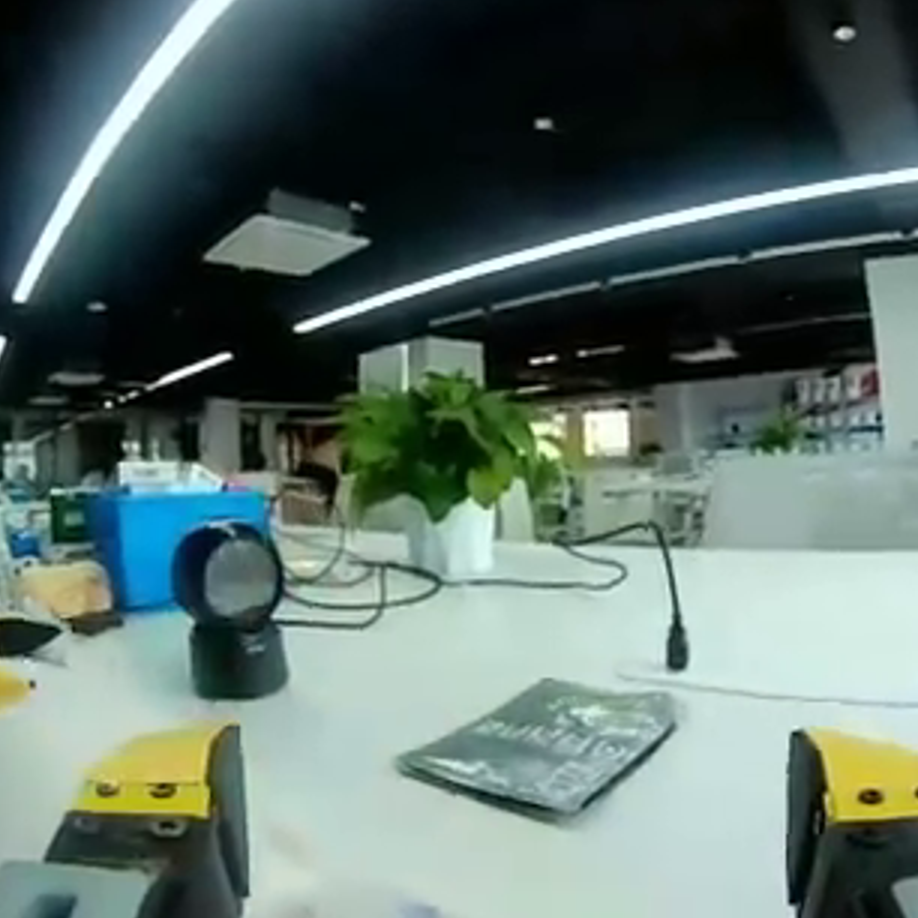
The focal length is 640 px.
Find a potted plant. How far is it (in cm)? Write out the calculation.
Pixel: (439, 445)
Endpoints: (345, 427), (501, 497)
Span in the image = sqrt((501 - 345)^2 + (497 - 427)^2) = 171 px
Actual span: about 24.9 cm
Distance from the camera = focal length * actual span / span in the image = 640 * 24.9 / 171 = 93.2 cm
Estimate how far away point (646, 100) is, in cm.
283.2
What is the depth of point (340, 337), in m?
5.440
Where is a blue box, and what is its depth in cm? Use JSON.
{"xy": [139, 532], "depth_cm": 64.1}
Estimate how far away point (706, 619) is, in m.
0.630
